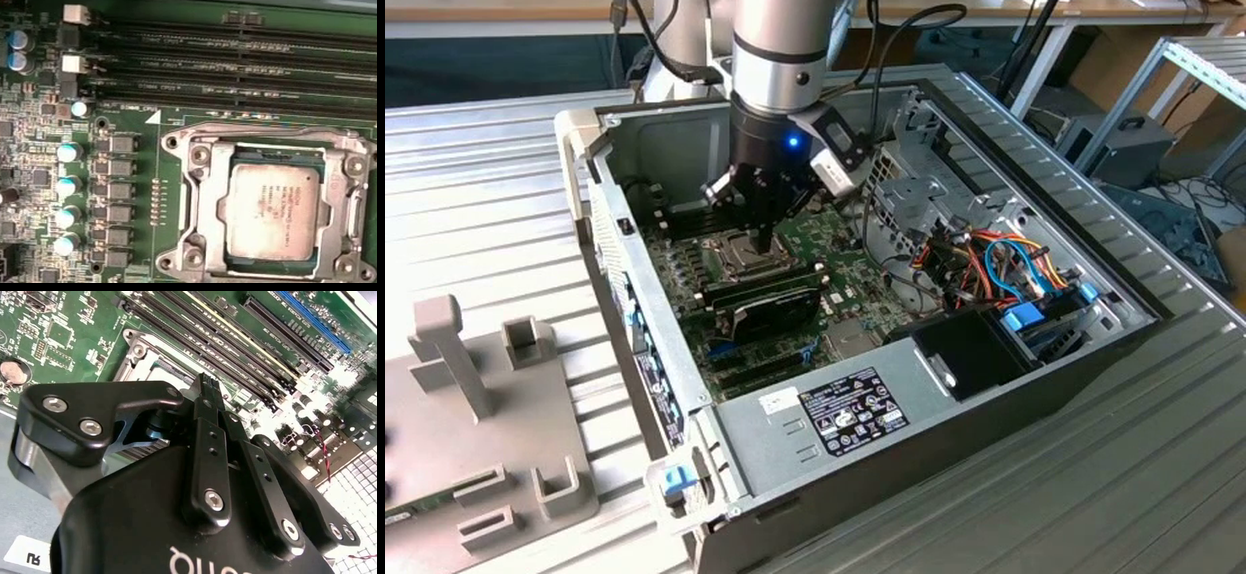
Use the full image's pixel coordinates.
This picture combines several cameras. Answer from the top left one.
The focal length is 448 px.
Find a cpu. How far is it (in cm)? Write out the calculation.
Position in the image: (274, 210)
Opposite edges: (265, 260), (272, 164)
Size in pixels = sqrt((272 - 265)**2 + (260 - 164)**2) = 96 px
Real size ~ 4.4 cm
Depth = focal length * real size / size in pixels = 448 * 4.4 / 96 = 20.5 cm
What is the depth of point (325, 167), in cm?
20.2
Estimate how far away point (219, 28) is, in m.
0.199
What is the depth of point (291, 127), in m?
0.206
